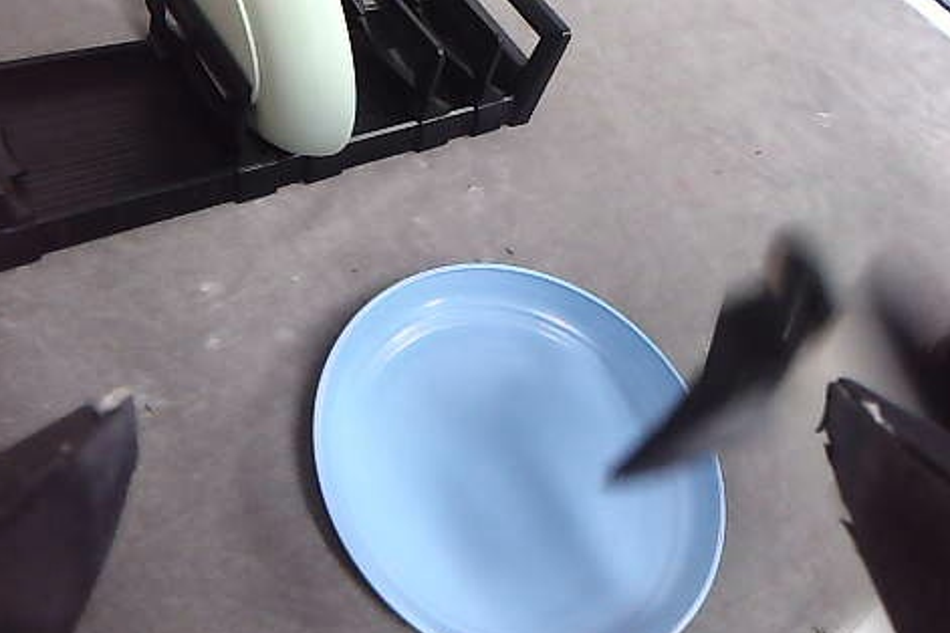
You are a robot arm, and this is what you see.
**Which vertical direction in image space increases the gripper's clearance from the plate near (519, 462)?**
Up

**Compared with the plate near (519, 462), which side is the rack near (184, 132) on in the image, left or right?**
Left

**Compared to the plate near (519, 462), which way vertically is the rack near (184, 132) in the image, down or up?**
Up

